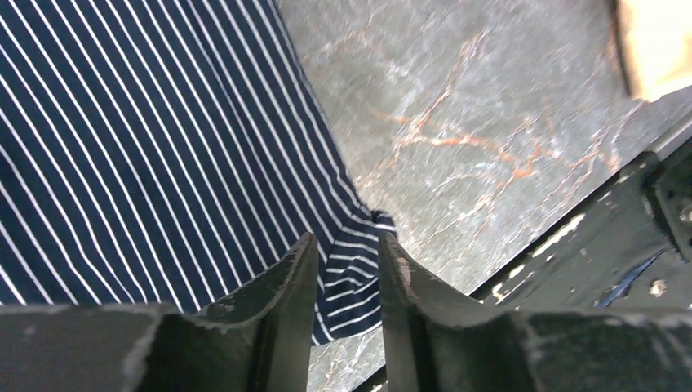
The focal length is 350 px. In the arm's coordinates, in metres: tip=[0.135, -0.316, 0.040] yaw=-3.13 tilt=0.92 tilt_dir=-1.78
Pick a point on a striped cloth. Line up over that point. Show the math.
Striped cloth: pixel (174, 171)
Going straight down, the gripper lands at: (331, 234)
Error right in the image ~ -0.072 m
Error up in the image ~ 0.030 m
Image right, in the arm's axes = (cos(yaw), sin(yaw)) = (cos(-3.13), sin(-3.13)) = (-1.000, -0.012)
Image up, in the arm's axes = (-sin(yaw), cos(yaw)) = (0.012, -1.000)
Move = error right * image right + error up * image up = -0.072 * (-1.000, -0.012) + 0.030 * (0.012, -1.000) = (0.072, -0.029) m
New position = tip + move = (0.135, -0.316) + (0.072, -0.029) = (0.207, -0.345) m
Length of the move = sqrt(0.072**2 + (-0.029)**2) = 0.078 m
Lined up to begin with (within 0.02 m)? 0.078 >= 0.02, so no
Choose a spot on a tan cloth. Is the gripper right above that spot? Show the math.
Tan cloth: pixel (654, 20)
Going straight down, the gripper lands at: (331, 234)
Error right in the image ~ 0.198 m
Error up in the image ~ 0.124 m
Image right, in the arm's axes = (cos(yaw), sin(yaw)) = (cos(-3.13), sin(-3.13)) = (-1.000, -0.012)
Image up, in the arm's axes = (-sin(yaw), cos(yaw)) = (0.012, -1.000)
Move = error right * image right + error up * image up = 0.198 * (-1.000, -0.012) + 0.124 * (0.012, -1.000) = (-0.197, -0.126) m
New position = tip + move = (0.135, -0.316) + (-0.197, -0.126) = (-0.062, -0.442) m
Length of the move = sqrt((-0.197)**2 + (-0.126)**2) = 0.234 m
Lined up (within 0.02 m)? 0.234 >= 0.02, so no
